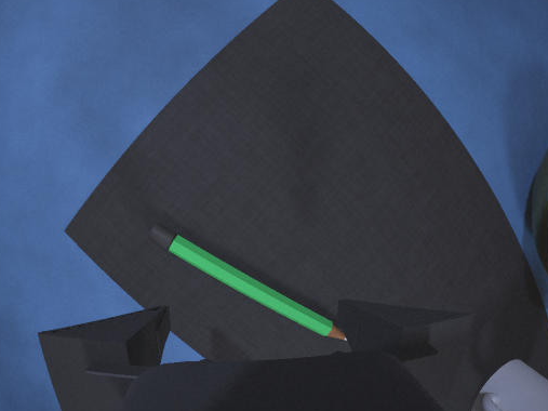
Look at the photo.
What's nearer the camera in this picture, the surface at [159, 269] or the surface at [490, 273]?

the surface at [159, 269]

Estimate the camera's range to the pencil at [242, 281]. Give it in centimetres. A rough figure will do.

16 centimeters

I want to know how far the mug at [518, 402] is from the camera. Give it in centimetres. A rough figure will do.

16 centimeters

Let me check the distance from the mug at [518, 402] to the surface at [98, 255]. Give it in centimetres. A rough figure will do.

33 centimeters

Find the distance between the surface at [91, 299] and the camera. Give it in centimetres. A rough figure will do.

16 centimeters

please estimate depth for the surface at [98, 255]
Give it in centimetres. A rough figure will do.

16 centimeters

